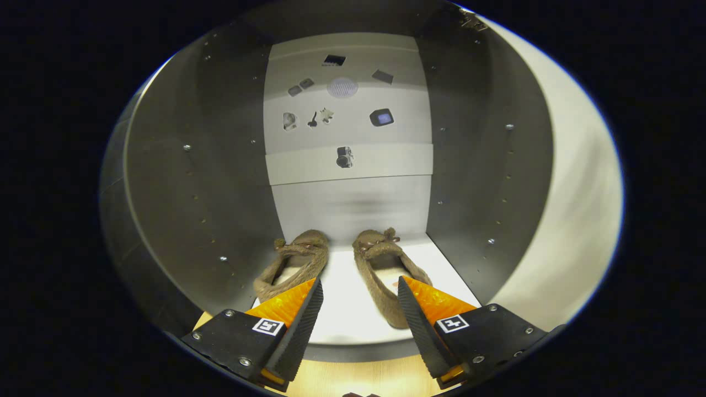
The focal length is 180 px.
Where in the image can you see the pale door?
(574, 220)

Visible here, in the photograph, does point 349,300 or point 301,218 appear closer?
point 349,300

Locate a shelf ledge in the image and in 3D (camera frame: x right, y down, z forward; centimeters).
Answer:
[386, 162], at (5.2, -9.0, 32.1)

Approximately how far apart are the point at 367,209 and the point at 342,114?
0.215 metres

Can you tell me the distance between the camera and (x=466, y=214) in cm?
23.1

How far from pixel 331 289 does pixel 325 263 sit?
0.072 meters

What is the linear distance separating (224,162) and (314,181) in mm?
174

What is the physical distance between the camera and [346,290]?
243mm

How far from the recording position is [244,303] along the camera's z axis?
179 millimetres

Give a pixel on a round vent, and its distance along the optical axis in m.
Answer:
(342, 87), 0.264 m

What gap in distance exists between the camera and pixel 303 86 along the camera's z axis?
257 mm

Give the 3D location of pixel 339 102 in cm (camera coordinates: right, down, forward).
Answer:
(-3.4, -21.5, 27.6)

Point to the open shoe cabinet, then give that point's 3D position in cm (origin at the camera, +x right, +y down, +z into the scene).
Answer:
[220,182], at (-17.3, -3.4, 17.9)

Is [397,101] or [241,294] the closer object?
[241,294]

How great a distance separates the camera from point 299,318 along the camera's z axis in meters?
0.080

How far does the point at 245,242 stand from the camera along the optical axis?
226 mm

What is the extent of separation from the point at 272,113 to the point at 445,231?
0.410 m

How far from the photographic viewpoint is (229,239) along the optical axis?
0.617 feet

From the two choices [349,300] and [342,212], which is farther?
[342,212]

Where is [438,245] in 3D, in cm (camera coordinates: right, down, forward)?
(15.9, 9.1, 32.7)

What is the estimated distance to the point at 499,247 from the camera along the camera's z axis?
6.18 inches
